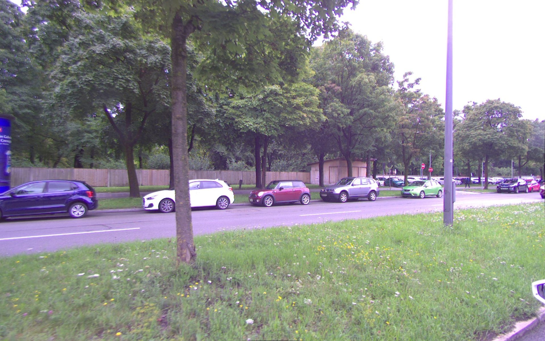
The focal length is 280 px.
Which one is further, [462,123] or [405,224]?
[462,123]

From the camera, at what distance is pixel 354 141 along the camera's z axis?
2270 cm

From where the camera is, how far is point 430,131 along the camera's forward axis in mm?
25173

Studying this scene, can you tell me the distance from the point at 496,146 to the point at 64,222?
44765 mm

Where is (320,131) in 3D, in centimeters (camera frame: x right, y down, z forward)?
(430, -369, 2620)

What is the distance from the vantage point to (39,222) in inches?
364

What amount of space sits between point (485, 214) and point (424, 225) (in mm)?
3577

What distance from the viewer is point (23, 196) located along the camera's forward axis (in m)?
9.88

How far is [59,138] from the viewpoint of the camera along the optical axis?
1252 inches

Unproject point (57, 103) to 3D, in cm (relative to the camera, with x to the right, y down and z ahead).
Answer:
(-1045, -318, 1345)

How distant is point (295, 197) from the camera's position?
1617 cm

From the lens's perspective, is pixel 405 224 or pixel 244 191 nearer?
pixel 405 224

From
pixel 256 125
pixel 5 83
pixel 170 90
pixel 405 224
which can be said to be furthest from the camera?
pixel 5 83

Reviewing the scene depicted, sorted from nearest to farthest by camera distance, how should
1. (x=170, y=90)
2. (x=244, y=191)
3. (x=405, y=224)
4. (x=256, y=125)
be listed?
(x=170, y=90) < (x=405, y=224) < (x=256, y=125) < (x=244, y=191)

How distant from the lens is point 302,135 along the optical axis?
28.5 metres

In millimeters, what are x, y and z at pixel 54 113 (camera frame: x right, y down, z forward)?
(-10773, -2760, 13676)

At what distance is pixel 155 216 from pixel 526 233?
10792mm

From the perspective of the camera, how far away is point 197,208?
13.5 m

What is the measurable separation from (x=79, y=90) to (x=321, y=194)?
46.4 ft

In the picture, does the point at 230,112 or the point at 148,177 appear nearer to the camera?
the point at 230,112

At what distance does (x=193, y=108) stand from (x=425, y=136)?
2165 centimetres

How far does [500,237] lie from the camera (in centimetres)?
581

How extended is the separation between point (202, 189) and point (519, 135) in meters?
38.2
